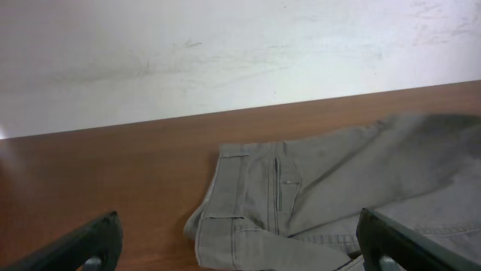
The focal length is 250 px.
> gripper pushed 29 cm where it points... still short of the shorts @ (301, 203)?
no
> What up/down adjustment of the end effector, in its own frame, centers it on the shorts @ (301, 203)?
15.7 cm down
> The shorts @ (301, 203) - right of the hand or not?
yes
